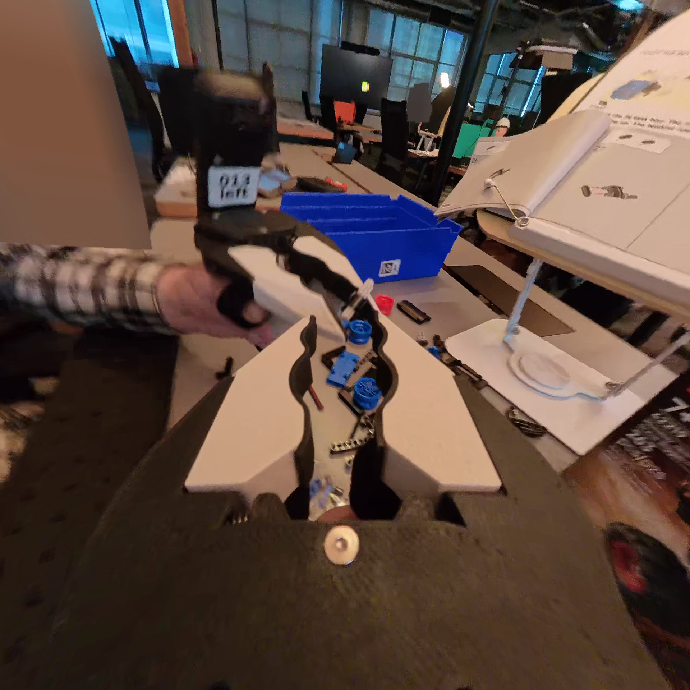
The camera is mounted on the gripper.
As for the instruction booklet at (582, 209) and the blue bin at (373, 235), the farther away is the blue bin.
The flat blue plate at (343, 367) is at a depth of 13.9 in.
Checking the grey table at (459, 302) against point (169, 93), the farther from the camera turns out to be point (169, 93).
Along the camera's viewing axis, point (150, 61) is 176.5 in out.
The scene depth at point (459, 477) is 2.5 in.
Seen from the camera, point (646, 89) lies at a depth of 12.1 in.
Relative to the camera, point (565, 387) sits at a depth of 14.5 in.
